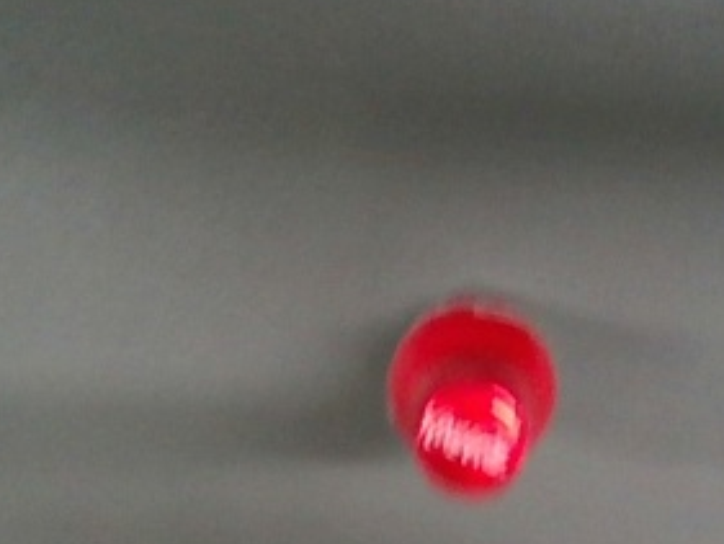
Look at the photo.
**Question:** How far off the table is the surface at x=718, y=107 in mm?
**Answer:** 0

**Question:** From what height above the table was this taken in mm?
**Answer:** 402

